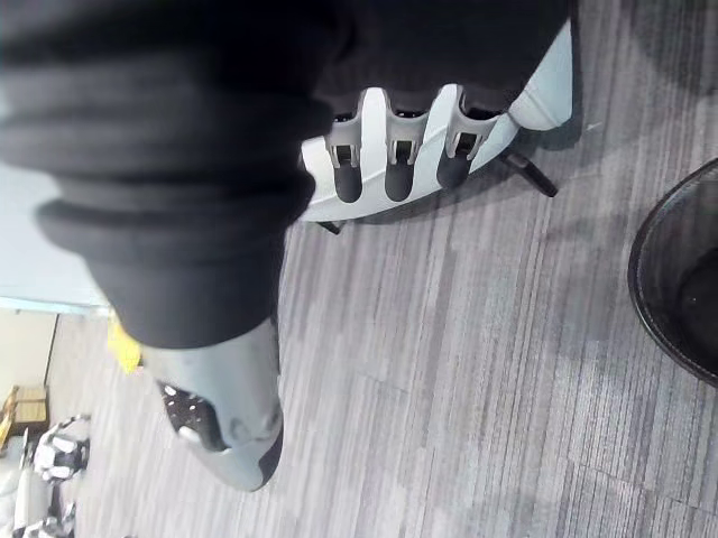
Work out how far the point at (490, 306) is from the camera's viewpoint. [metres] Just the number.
0.672
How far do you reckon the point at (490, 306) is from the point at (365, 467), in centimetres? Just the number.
48.9
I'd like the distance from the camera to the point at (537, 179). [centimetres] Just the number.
62.0
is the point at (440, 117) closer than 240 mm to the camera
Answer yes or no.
No.
